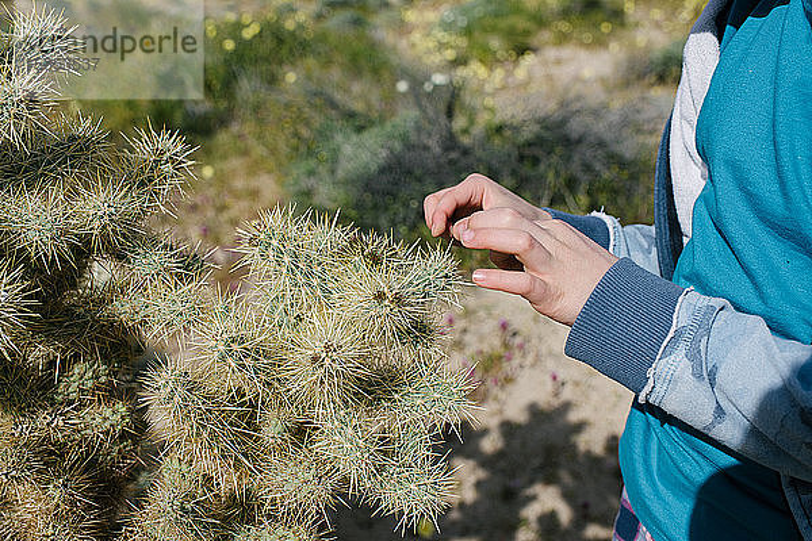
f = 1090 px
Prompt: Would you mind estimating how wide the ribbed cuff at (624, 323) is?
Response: 8.0 cm

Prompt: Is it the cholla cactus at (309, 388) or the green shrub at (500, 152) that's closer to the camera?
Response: the cholla cactus

